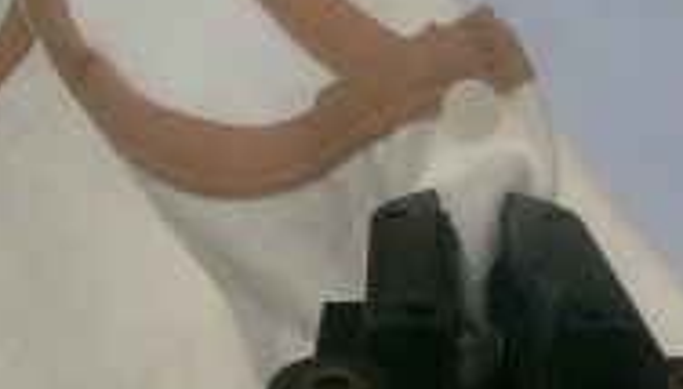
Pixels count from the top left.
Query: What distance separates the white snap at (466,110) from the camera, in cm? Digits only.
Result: 10.3
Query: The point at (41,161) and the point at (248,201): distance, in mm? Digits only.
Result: 126
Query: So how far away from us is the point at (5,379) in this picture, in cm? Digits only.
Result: 19.2
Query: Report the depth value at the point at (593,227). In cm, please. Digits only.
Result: 22.6
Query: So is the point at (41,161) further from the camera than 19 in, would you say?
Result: No
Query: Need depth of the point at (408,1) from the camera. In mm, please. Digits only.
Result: 271
